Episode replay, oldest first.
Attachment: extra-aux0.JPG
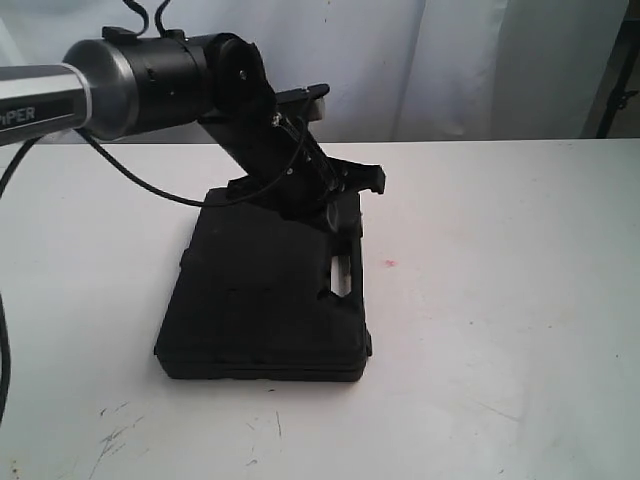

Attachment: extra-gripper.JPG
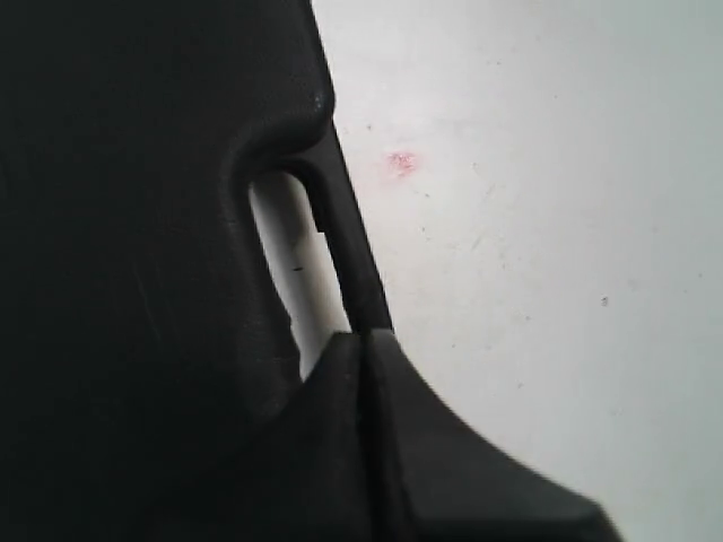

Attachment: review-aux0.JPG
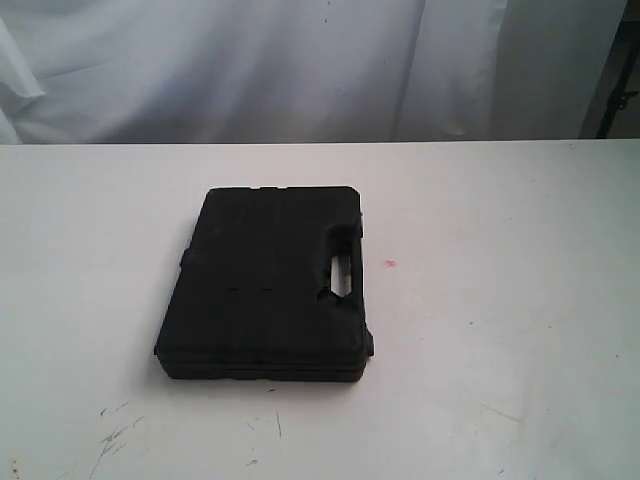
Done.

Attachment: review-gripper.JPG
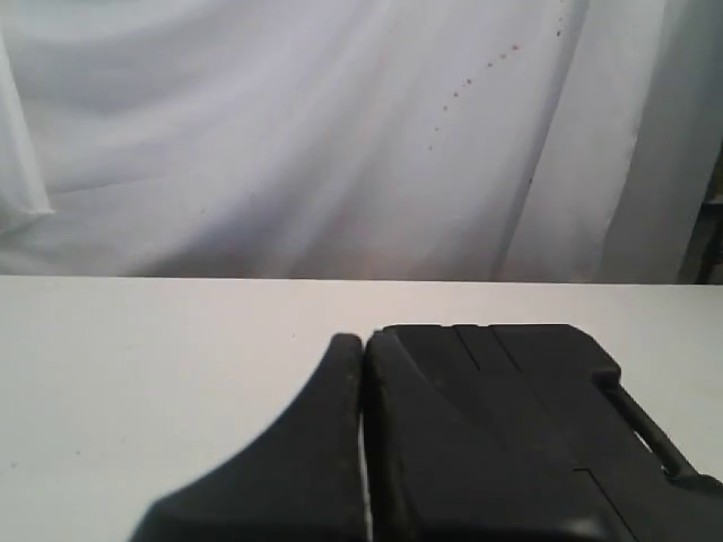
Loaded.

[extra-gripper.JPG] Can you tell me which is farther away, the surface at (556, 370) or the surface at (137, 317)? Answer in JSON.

{"value": "surface at (556, 370)"}

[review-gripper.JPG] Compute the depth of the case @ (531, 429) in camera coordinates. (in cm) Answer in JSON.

{"value_cm": 41.2}

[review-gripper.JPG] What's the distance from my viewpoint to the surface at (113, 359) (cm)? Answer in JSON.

{"value_cm": 52.2}

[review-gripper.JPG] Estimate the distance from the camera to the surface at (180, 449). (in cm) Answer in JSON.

{"value_cm": 43.2}

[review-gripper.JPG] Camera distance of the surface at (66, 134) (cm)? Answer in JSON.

{"value_cm": 70.9}

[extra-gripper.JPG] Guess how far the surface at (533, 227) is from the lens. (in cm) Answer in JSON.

{"value_cm": 26.7}

